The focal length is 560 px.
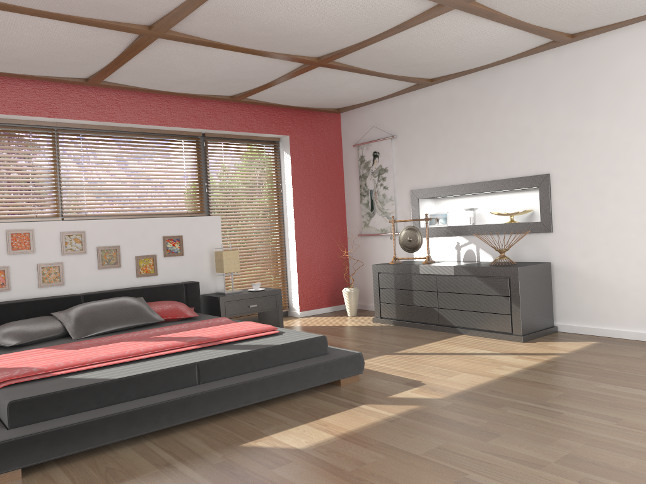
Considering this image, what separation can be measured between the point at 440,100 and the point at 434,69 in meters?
0.89

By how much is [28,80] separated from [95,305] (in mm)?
2052

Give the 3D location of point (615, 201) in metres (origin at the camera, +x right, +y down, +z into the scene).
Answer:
(2.31, -0.32, 4.43)

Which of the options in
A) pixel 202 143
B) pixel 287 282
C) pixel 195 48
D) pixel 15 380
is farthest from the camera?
pixel 287 282

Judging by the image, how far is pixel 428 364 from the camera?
13.0ft

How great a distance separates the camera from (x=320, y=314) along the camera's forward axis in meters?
6.58

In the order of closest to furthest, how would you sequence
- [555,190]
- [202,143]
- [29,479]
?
1. [29,479]
2. [555,190]
3. [202,143]

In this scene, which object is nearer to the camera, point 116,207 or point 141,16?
point 141,16

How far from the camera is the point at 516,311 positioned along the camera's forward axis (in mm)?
4535

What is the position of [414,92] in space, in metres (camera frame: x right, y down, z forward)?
(0.97, -1.60, 5.98)

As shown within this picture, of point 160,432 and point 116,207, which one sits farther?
point 116,207

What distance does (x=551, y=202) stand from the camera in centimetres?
484

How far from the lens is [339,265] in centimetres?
687

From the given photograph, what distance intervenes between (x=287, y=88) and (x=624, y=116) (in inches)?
113

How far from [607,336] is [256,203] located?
376cm

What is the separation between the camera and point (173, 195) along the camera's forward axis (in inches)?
226

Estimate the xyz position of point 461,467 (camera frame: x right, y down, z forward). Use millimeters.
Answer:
(562, 918, 2270)

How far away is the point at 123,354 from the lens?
125 inches

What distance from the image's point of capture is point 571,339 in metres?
4.49

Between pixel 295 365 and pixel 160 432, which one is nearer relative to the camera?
pixel 160 432

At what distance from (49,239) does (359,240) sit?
11.3 feet

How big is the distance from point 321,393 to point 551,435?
136 centimetres

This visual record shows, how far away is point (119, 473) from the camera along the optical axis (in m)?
2.40
